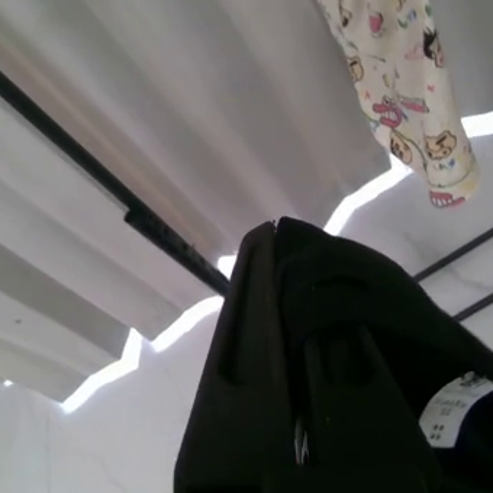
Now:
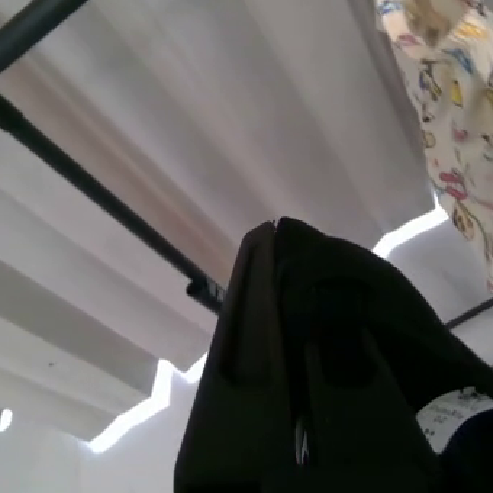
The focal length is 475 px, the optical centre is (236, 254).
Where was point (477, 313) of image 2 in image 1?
[437, 270]
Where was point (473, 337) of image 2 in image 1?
[431, 293]
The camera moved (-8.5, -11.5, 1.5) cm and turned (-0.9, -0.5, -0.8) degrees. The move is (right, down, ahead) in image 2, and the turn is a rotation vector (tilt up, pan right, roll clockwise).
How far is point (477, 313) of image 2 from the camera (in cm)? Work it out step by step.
Same point in image 1: (437, 270)
Lens distortion: small
With the camera's turn undone = (437, 270) rotated by (0.9, 0.5, 0.8) degrees = (442, 265)
Parallax in y = 265 - 313 = -48 px
Pixels from centre = 265 - 254 = 11 px
Depth = (focal length * move down - pixels from centre * move ahead) / parallax = (475 * (-11.5) - 11 * 1.5) / (-48) = (-5462.5 - 16.5) / (-48) = -5479 / (-48) = 114.1 cm
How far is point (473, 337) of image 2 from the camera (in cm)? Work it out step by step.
Same point in image 1: (431, 293)
Lens distortion: small
With the camera's turn undone = (431, 293) rotated by (0.9, 0.5, 0.8) degrees = (435, 288)
Parallax in y = 288 - 337 = -49 px
Pixels from centre = 288 - 254 = 34 px
Depth = (focal length * move down - pixels from centre * move ahead) / parallax = (475 * (-11.5) - 34 * 1.5) / (-49) = (-5462.5 - 51) / (-49) = -5513.5 / (-49) = 112.5 cm
